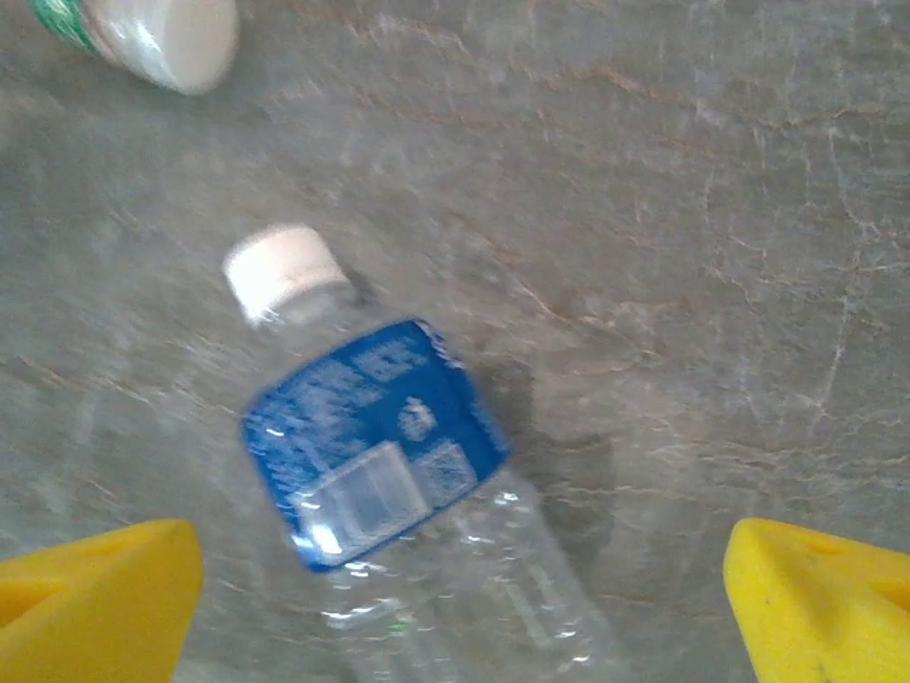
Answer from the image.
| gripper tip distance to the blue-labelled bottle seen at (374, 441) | 0.043 meters |
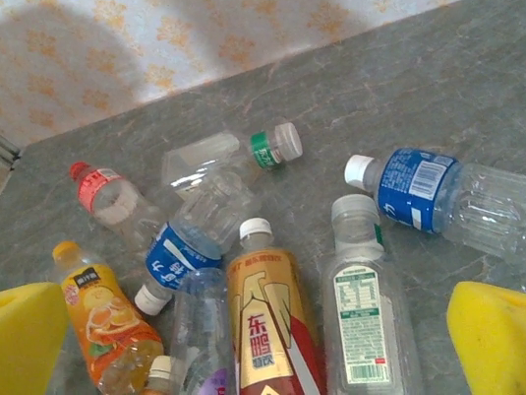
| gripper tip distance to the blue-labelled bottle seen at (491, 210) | 0.242 meters |
